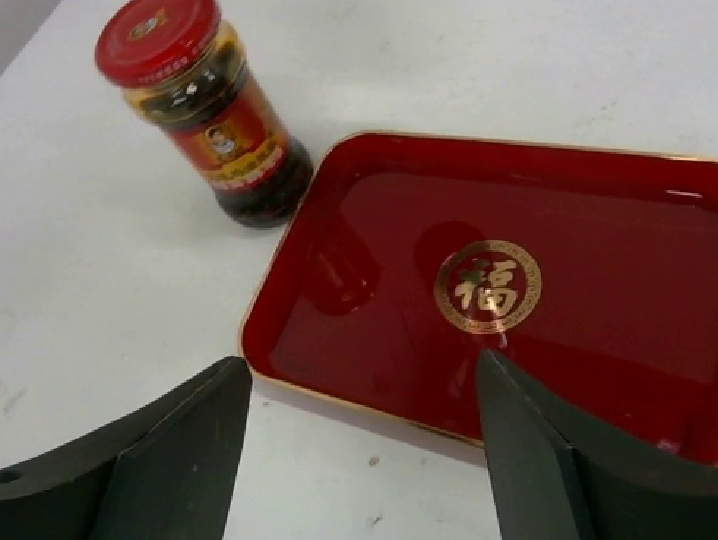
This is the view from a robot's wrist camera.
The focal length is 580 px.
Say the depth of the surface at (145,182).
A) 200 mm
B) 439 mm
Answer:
B)
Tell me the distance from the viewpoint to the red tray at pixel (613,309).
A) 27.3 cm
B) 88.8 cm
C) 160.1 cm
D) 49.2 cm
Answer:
A)
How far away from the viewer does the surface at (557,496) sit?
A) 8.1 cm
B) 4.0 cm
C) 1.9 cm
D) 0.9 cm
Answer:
A)
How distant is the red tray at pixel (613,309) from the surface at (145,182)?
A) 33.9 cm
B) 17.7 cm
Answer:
A)
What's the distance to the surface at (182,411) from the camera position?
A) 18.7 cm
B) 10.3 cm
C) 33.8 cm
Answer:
B)
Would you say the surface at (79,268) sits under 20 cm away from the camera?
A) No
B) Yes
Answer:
A)
